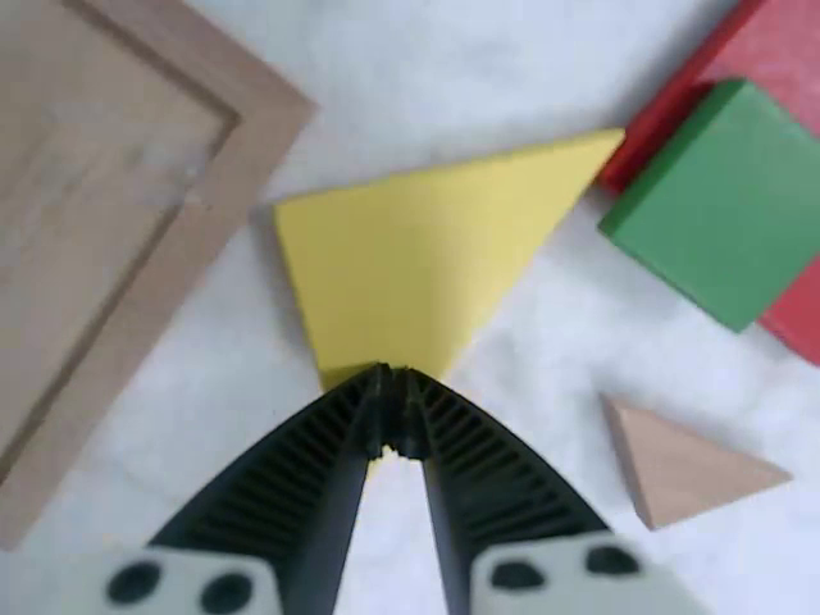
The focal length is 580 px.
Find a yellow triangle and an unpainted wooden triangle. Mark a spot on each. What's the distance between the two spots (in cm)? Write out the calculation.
Yellow triangle: at (423, 263), depth ≈ 12.7 cm
Unpainted wooden triangle: at (679, 468), depth ≈ 14.6 cm
Difference across the image ≈ 8.2 cm
Depth difference = 14.6 - 12.7 = 1.9 cm
Distance = √(difference across the image² + depth difference²) = √(8.2² + 1.9²) = 8.4 cm
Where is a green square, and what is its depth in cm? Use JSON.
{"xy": [724, 199], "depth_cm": 12.0}
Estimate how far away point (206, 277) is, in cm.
13.4
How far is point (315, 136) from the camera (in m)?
0.127
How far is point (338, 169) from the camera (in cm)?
12.9
